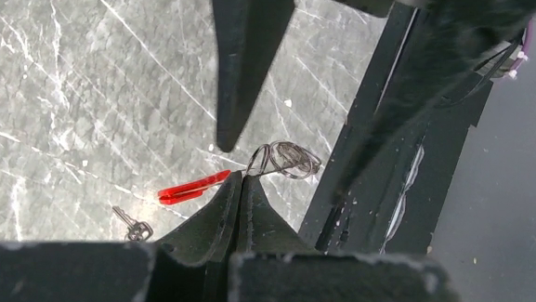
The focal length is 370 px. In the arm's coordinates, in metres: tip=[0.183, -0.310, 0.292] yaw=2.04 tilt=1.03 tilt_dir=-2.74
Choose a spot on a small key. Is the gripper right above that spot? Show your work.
Small key: pixel (140, 230)
Spot straight below the gripper: (229, 188)
Offset right in the picture ≈ -0.099 m
Offset up in the picture ≈ -0.049 m
Picture right, in the arm's axes = (cos(yaw), sin(yaw)) = (cos(2.04), sin(2.04)) = (-0.452, 0.892)
Picture up, in the arm's axes = (-sin(yaw), cos(yaw)) = (-0.892, -0.452)
Move = offset right × picture right + offset up × picture up = -0.099 × (-0.452, 0.892) + (-0.049) × (-0.892, -0.452) = (0.088, -0.066) m
Target = tip + move = (0.183, -0.310) + (0.088, -0.066) = (0.271, -0.376) m
Distance to move = √(0.088² + (-0.066)²) = 0.110 m
Lined up (within 0.02 m)? 0.110 ≥ 0.02, so no
